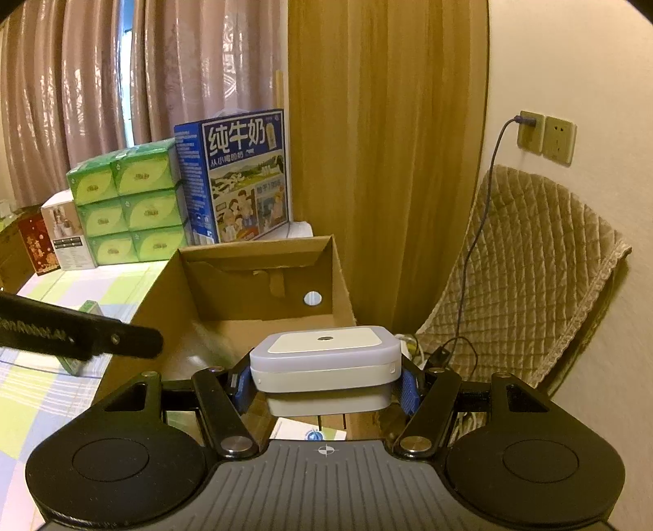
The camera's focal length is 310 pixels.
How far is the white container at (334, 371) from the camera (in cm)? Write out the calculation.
Real size ≈ 5.3 cm
Edges: (252, 378), (400, 365)
Apparent size = sqrt((400 - 252)^2 + (378 - 365)^2) = 149 px
Distance = focal length * real size / apparent size = 310 * 5.3 / 149 = 11.0 cm
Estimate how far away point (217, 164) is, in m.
0.499
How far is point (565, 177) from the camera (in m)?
0.429
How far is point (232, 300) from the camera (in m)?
0.420
